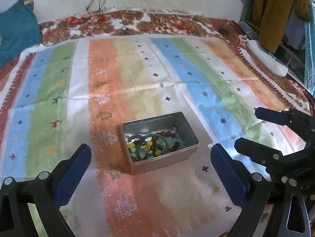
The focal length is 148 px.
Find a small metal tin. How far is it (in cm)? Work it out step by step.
Pixel: (184, 125)
Opposite edges: (154, 116), (164, 166)
Size in the image = √((164 - 154)² + (166 - 116)²) = 51 px
Physical size ≈ 10.8 cm
Distance from the camera = focal length × physical size / size in the image = 148 × 10.8 / 51 = 31.3 cm
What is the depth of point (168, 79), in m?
0.51
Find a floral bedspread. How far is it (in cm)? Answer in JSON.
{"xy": [124, 23], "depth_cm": 81.1}
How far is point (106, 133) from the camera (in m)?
0.34
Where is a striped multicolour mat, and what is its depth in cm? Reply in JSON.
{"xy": [148, 79], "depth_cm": 48.8}
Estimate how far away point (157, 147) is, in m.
0.33
